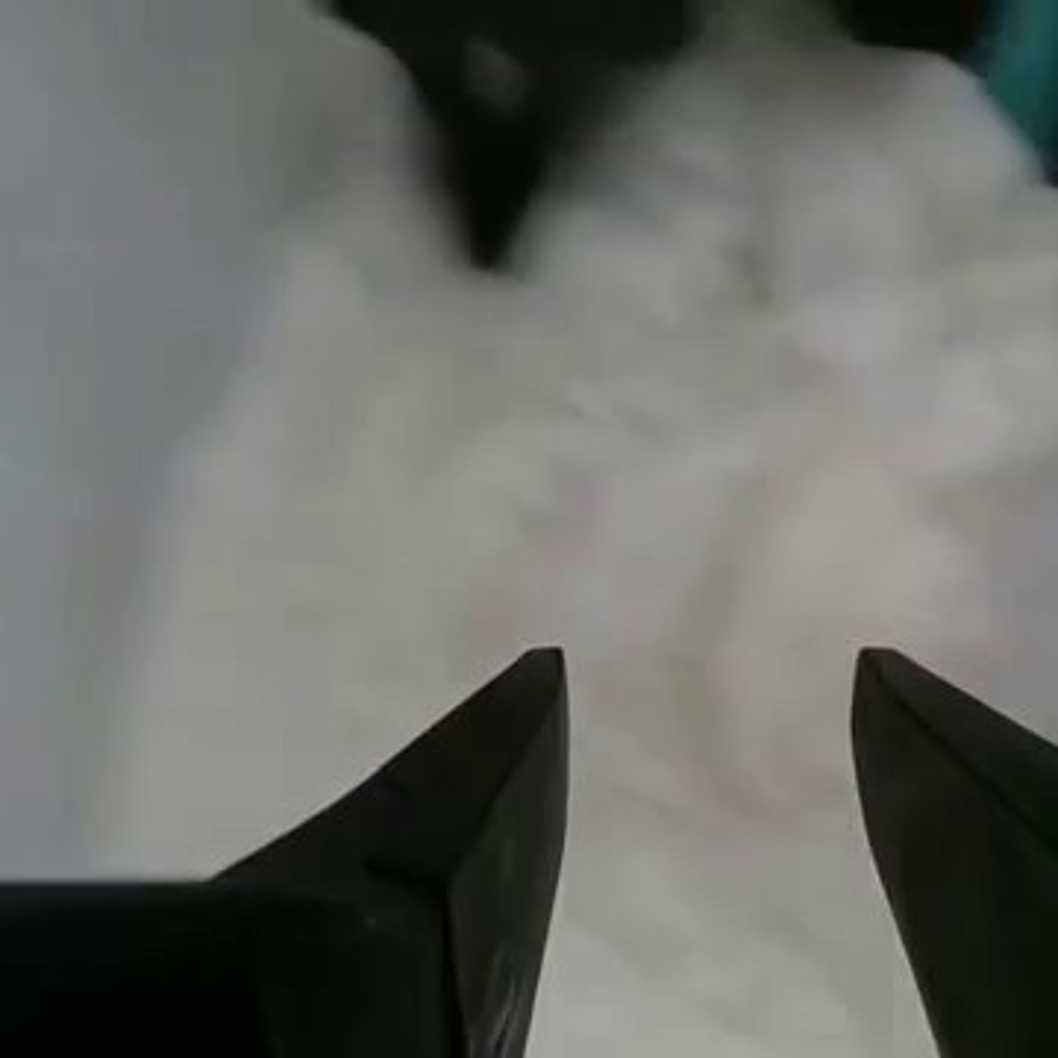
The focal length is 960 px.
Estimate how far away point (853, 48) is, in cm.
24.6
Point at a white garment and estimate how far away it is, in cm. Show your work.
Pixel: (659, 454)
Opposite edges: (228, 409), (990, 631)
Span in the image = √((990 - 228)² + (631 - 409)²) = 794 px
Real span ≈ 19.9 cm
Depth = focal length · real span / span in the image = 960 · 19.9 / 794 = 24.1 cm
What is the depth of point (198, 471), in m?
0.236
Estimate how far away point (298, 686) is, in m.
0.232
